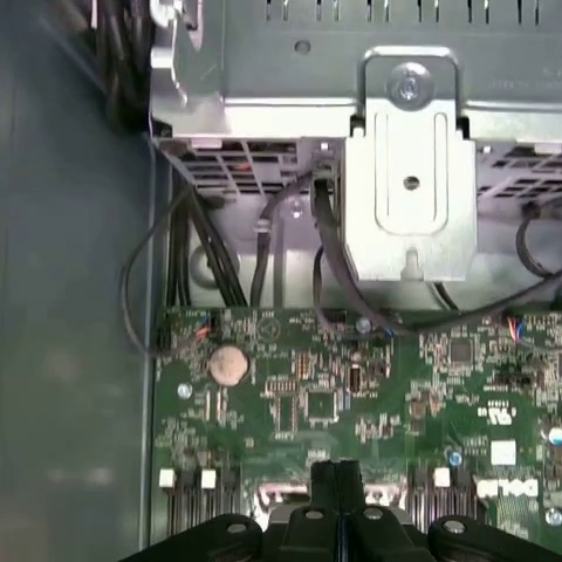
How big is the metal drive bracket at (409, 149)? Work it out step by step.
True span ≈ 8.8 cm
Edges: (409, 47), (409, 279)
Span in pixels = 279 − 47 = 232 px
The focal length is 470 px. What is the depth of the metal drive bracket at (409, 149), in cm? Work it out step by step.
Depth = focal length × true span ÷ span in pixels = 470 × 8.8 ÷ 232 = 17.8 cm
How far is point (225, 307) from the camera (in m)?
0.251
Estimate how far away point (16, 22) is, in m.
0.132
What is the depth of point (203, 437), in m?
0.246
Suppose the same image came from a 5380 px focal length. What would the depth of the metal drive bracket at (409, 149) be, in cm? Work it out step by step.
Depth = focal length × true span ÷ span in pixels = 5380 × 8.8 ÷ 232 = 204.1 cm
